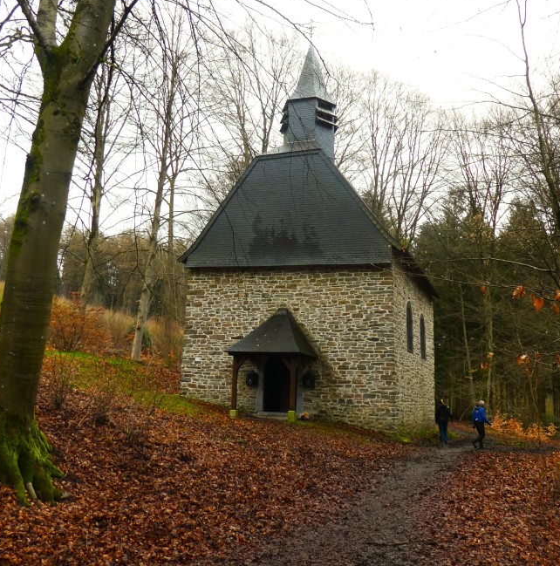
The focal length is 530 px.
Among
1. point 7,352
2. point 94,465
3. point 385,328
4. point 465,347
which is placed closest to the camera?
point 7,352

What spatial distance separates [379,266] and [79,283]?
20.8m

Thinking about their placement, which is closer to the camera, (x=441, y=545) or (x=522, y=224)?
(x=441, y=545)

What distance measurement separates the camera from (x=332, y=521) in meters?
6.26

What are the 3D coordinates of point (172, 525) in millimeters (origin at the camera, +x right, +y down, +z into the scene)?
(-1054, 2369, 5248)

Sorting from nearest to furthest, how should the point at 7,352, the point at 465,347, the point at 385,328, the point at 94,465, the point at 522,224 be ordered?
the point at 7,352 < the point at 94,465 < the point at 522,224 < the point at 385,328 < the point at 465,347

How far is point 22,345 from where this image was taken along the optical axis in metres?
4.83

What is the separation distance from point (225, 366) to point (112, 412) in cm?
758

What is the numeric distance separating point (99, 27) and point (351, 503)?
6.47 metres

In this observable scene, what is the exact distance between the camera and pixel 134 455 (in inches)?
268

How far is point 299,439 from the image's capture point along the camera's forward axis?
1109cm

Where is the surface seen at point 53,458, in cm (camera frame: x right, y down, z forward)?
(-240, 186, 567)

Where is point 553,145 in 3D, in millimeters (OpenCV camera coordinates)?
(3691, -1862, 7039)

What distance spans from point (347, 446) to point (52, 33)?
31.4 feet

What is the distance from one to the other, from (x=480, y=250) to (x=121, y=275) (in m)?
17.9

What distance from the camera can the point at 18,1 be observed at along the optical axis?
454 cm

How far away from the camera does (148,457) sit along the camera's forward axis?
22.7 ft

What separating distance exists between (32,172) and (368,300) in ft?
36.5

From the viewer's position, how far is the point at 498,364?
79.3 ft

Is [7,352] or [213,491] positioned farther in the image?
[213,491]

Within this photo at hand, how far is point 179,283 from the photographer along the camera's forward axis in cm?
2702

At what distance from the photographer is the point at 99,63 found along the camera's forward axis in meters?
4.78

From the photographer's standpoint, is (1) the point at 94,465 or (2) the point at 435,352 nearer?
(1) the point at 94,465
